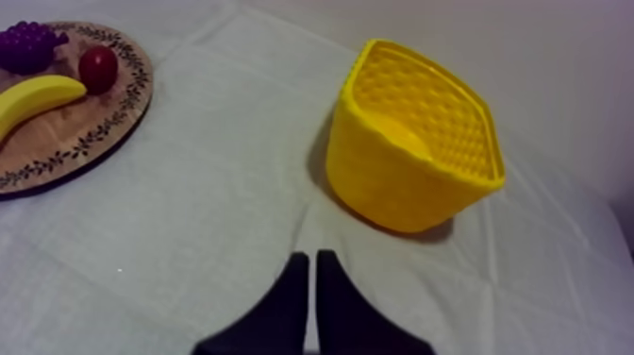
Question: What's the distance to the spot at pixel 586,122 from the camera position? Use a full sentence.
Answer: From the look of it, the spot at pixel 586,122 is 605 millimeters from the camera.

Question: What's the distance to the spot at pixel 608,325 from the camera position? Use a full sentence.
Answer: From the look of it, the spot at pixel 608,325 is 415 millimeters from the camera.

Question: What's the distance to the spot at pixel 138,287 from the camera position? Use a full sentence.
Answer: From the look of it, the spot at pixel 138,287 is 235 millimeters from the camera.

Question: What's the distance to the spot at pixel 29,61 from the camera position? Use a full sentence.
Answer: From the look of it, the spot at pixel 29,61 is 299 millimeters from the camera.

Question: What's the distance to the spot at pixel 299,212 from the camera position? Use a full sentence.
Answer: From the look of it, the spot at pixel 299,212 is 342 millimeters from the camera.

